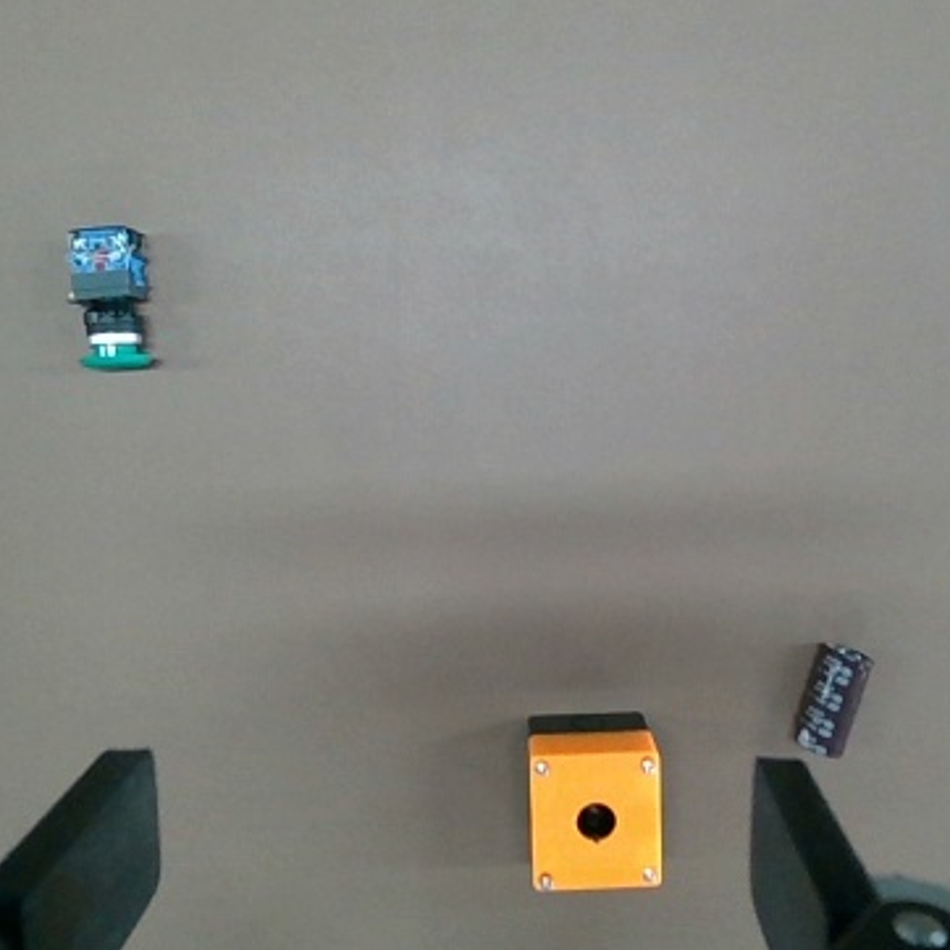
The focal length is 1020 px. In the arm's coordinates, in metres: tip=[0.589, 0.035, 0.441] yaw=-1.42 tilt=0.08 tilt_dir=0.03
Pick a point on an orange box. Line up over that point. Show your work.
Orange box: pixel (597, 770)
Spot straight below the gripper: (499, 484)
Offset right in the image ≈ 0.054 m
Offset up in the image ≈ -0.154 m
Image right, in the arm's axes = (cos(yaw), sin(yaw)) = (cos(-1.42), sin(-1.42)) = (0.150, -0.989)
Image up, in the arm's axes = (-sin(yaw), cos(yaw)) = (0.989, 0.150)
Move = offset right × image right + offset up × image up = 0.054 × (0.150, -0.989) + (-0.154) × (0.989, 0.150) = (-0.144, -0.077) m
Target = tip + move = (0.589, 0.035) + (-0.144, -0.077) = (0.445, -0.042) m
Length of the move = √((-0.144)² + (-0.077)²) = 0.163 m
Already lined up (within 0.02 m)? 0.163 ≥ 0.02, so no
